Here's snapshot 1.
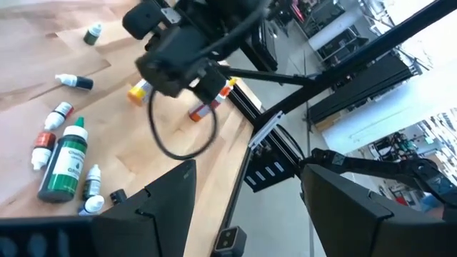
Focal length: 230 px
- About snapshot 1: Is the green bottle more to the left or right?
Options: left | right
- left
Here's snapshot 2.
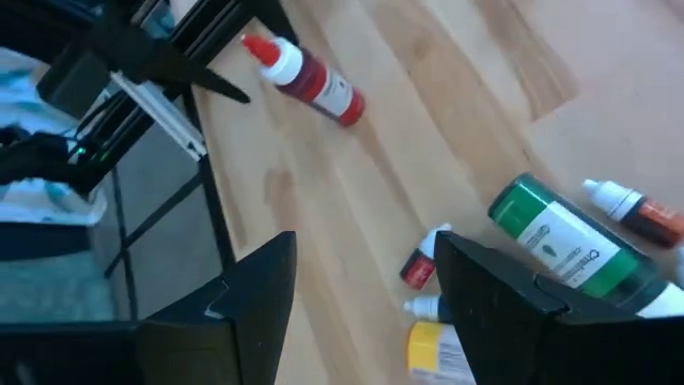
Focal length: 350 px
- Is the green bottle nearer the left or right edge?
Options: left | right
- right
